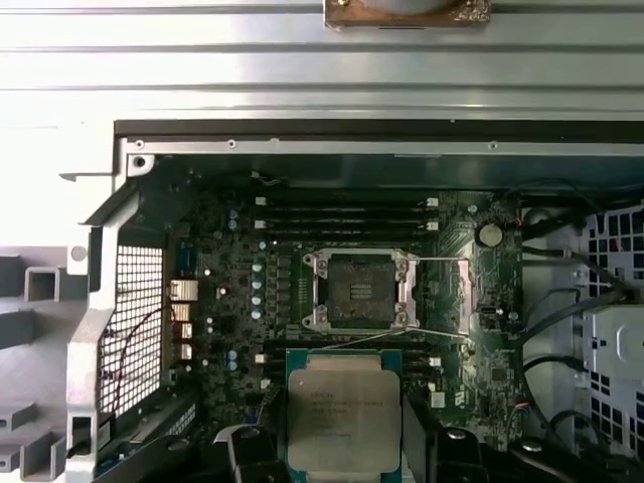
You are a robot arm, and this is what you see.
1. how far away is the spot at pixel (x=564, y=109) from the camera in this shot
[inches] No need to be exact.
The spot at pixel (x=564, y=109) sits 15 in from the camera.
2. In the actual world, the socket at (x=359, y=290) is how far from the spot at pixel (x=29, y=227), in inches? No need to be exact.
distance from the socket at (x=359, y=290) to the spot at pixel (x=29, y=227) is roughly 13 in
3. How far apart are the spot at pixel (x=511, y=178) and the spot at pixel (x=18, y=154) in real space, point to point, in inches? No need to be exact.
A straight line from the spot at pixel (x=511, y=178) to the spot at pixel (x=18, y=154) would be 18 in long.
